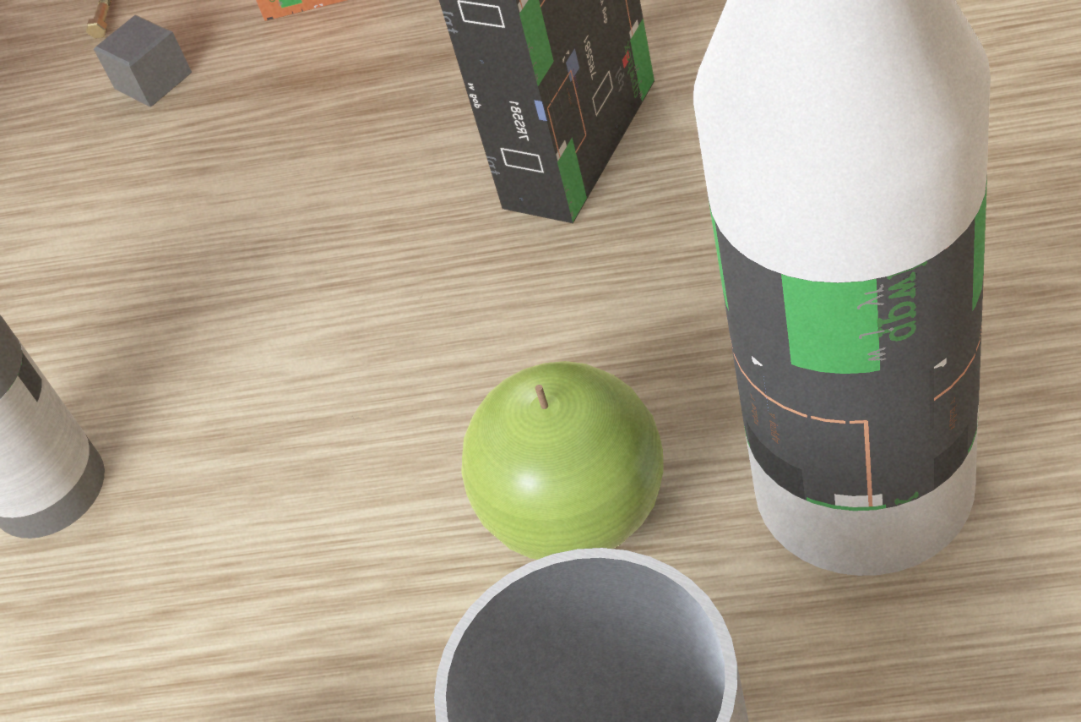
Say the depth of the surface at x=819, y=273. In centimetres, please. A rough figure will do. Just the number.

41

Say the depth of the cube near x=143, y=60. In centimetres, please. A rough figure will do. Just the number.

74

Say the depth of the surface at x=649, y=559. In centimetres, please. A rough figure will do. Just the number.

41

Say the depth of the surface at x=354, y=350. In centimetres, please. A rough figure will do. Just the number.

63

Say the depth of the surface at x=40, y=134. In centimetres, please. A rough figure will do. Just the number.

76

Say the depth of the surface at x=43, y=648. In centimetres, please. A rough figure will do. Just the number.

57

Depth to the surface at x=154, y=699, please. In centimetres, please. A rough figure will do. Just the number.

55

